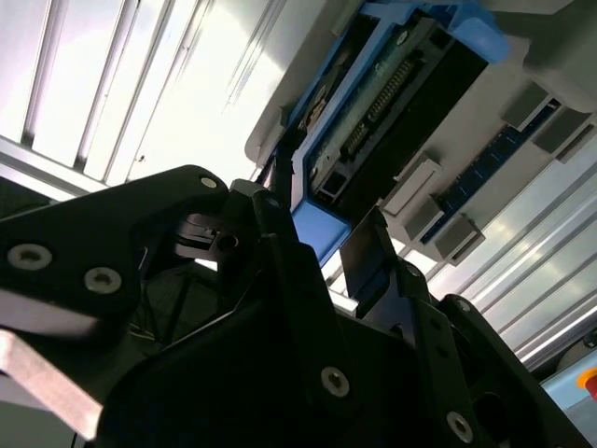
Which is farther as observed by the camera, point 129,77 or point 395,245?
point 395,245

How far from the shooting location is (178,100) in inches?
10.61

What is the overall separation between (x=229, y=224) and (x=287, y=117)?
0.176 metres

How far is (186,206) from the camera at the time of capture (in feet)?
0.307

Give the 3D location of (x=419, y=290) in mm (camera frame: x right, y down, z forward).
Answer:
(37, 21, 111)

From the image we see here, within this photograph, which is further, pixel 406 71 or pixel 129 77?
pixel 129 77

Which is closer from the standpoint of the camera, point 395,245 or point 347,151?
point 347,151

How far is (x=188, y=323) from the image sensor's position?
4.375 ft

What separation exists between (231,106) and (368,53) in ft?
0.491

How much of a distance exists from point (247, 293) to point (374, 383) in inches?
1.42

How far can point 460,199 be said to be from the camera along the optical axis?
0.927ft

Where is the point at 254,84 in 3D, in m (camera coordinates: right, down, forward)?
(-0.030, -0.098, 0.263)

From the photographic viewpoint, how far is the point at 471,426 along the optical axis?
6.7 cm

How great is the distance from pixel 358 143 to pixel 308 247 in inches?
1.82

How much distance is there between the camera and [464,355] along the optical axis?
0.101m

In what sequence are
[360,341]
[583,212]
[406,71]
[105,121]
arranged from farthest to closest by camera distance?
1. [583,212]
2. [105,121]
3. [406,71]
4. [360,341]

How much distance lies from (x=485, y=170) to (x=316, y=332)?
0.248 m

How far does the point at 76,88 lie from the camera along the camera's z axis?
0.865 ft

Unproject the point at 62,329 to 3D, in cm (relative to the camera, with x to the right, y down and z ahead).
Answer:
(-3.7, 1.7, 5.8)

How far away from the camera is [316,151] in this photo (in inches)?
5.96

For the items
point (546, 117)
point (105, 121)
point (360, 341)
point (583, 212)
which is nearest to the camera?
point (360, 341)

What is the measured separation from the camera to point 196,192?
0.324 ft

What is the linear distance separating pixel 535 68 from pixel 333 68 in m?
0.108
